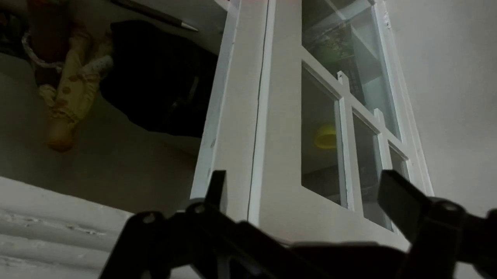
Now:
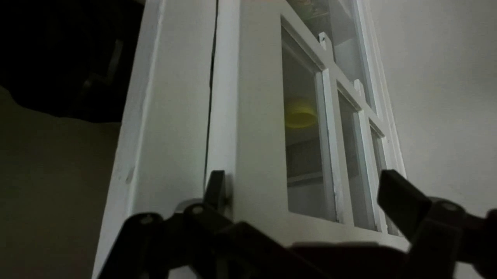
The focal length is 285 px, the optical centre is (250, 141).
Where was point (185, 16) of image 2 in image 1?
[244, 58]
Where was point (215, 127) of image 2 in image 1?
[261, 123]
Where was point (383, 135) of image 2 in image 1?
[406, 157]
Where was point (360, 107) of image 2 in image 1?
[378, 131]
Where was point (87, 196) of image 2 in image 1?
[153, 201]
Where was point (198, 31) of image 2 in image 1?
[252, 67]
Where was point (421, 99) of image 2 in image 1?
[445, 128]
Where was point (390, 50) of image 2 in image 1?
[415, 86]
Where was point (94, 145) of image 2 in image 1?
[161, 161]
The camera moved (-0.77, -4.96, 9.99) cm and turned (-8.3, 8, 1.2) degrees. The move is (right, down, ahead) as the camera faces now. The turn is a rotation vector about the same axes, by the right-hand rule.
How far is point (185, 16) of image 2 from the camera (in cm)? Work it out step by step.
In image 1: (244, 58)
Lens distortion: small
With the camera's turn undone = (244, 58) rotated by (8.3, -8, -1.2) degrees = (200, 10)
Parallax in x = 200 − 185 = 15 px
Pixels from centre = 200 − 250 = -50 px
Depth = (focal length × move right − pixels from centre × move ahead) / parallax = (285 × (-0.77) − (-50) × 9.99) / 15 = (-219.45 − (-499.5)) / 15 = 280.05 / 15 = 18.7 cm
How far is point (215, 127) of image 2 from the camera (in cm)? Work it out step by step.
In image 1: (261, 123)
Lens distortion: small
With the camera's turn undone = (261, 123) rotated by (8.3, -8, -1.2) degrees = (220, 81)
Parallax in y = 81 − 127 = -46 px
Pixels from centre = 81 − 141 = -60 px
Depth = (focal length × move down − pixels from centre × move ahead) / parallax = (285 × (-4.96) − (-60) × 9.99) / (-46) = (-1413.6 − (-599.4)) / (-46) = -814.2 / (-46) = 17.7 cm
